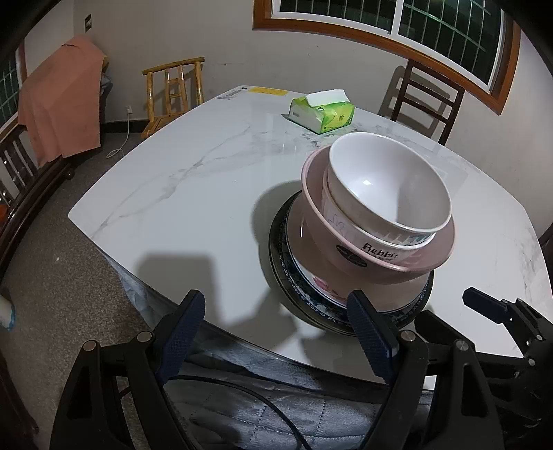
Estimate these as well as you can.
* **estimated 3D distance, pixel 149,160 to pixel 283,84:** 103.2 cm
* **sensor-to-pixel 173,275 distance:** 21.4 cm
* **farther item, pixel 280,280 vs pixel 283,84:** pixel 283,84
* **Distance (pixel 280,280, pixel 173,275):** 12.0 cm
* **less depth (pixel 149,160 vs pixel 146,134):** pixel 149,160
